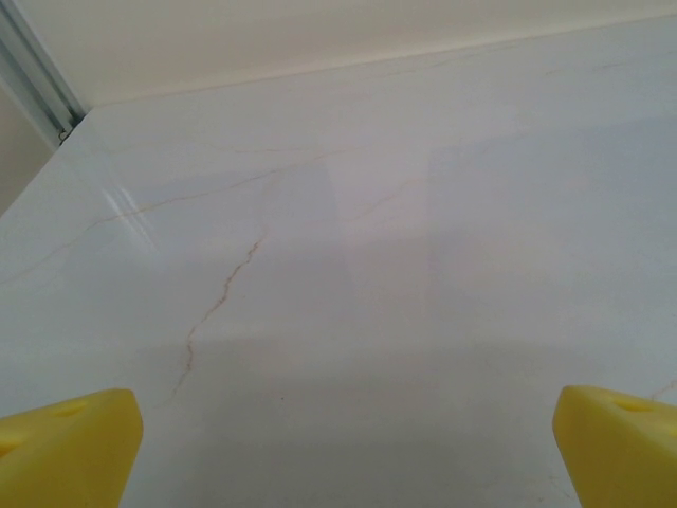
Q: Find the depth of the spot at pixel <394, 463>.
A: Roughly 15.1 centimeters
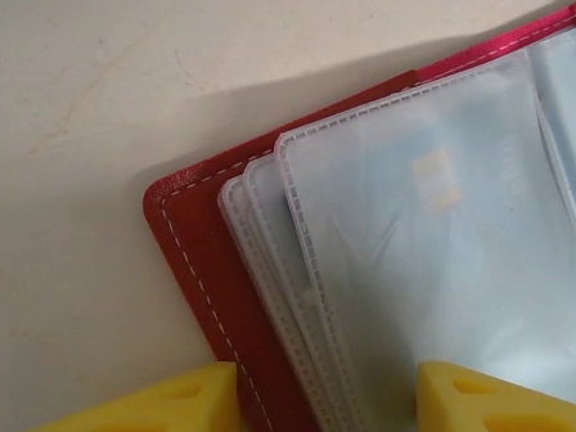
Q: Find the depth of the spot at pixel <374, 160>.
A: Roughly 8.8 centimeters
